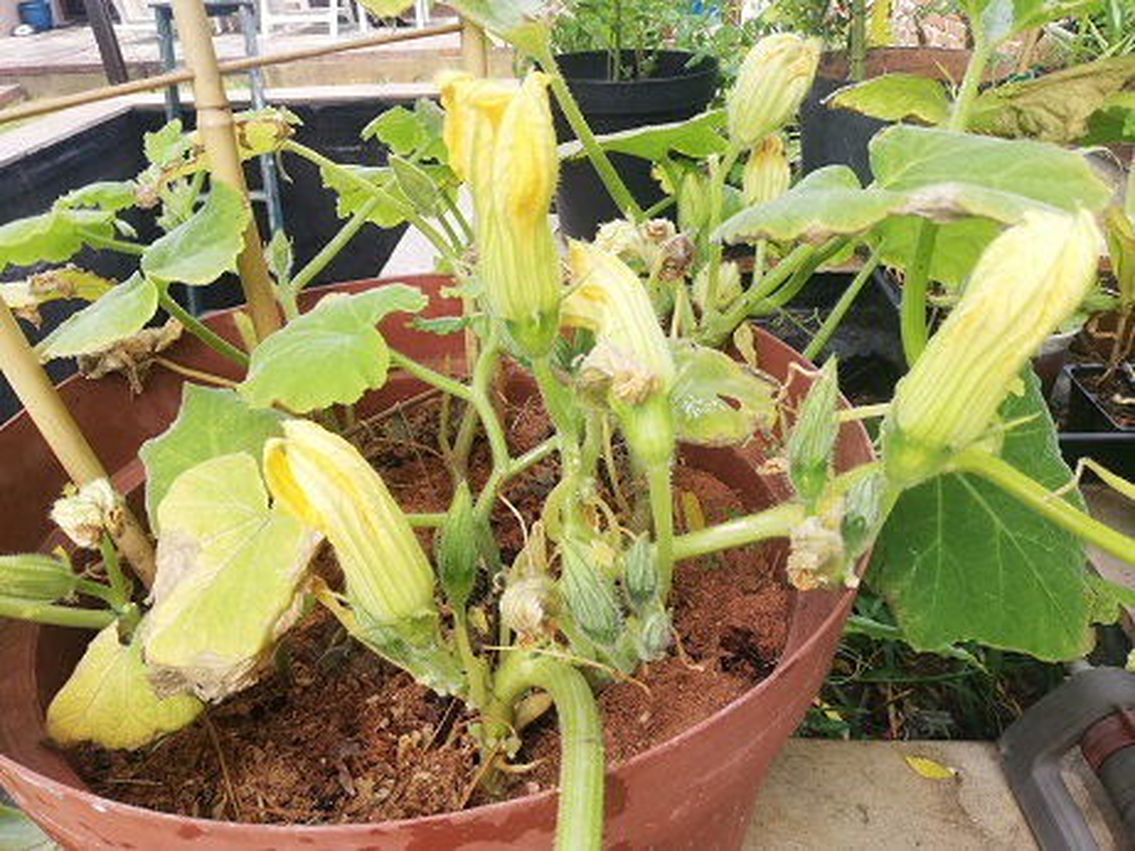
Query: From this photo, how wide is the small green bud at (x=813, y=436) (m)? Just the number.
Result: 0.019
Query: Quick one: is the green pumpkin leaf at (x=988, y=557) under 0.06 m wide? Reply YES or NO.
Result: NO
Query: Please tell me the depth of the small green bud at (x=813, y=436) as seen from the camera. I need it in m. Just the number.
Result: 0.704
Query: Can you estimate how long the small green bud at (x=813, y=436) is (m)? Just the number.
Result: 0.066
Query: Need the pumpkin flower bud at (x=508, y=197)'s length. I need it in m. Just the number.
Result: 0.116
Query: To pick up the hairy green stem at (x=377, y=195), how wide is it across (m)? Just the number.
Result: 0.006
